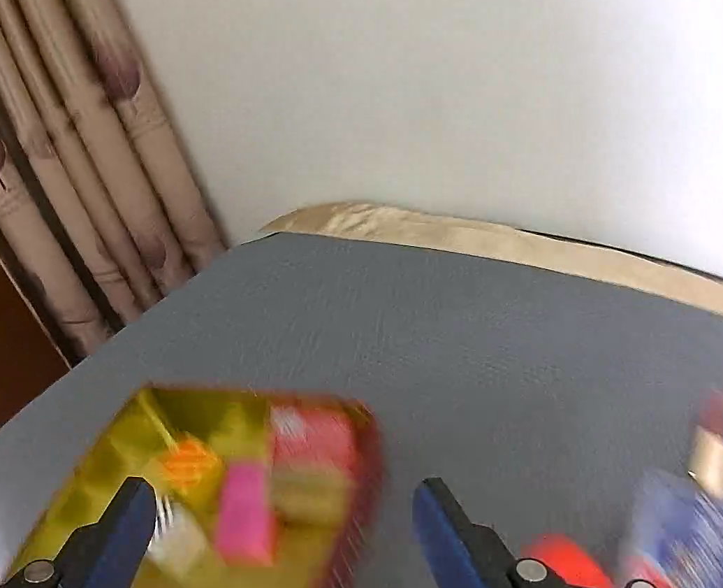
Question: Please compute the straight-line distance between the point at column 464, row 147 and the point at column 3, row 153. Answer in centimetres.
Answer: 71.0

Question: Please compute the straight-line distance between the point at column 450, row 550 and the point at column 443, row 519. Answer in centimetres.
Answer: 0.8

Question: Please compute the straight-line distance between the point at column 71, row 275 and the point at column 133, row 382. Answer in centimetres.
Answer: 41.4

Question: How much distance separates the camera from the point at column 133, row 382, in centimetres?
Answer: 38.8

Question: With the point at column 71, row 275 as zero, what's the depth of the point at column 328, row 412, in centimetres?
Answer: -42.1

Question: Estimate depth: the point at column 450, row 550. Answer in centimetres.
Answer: 8.1

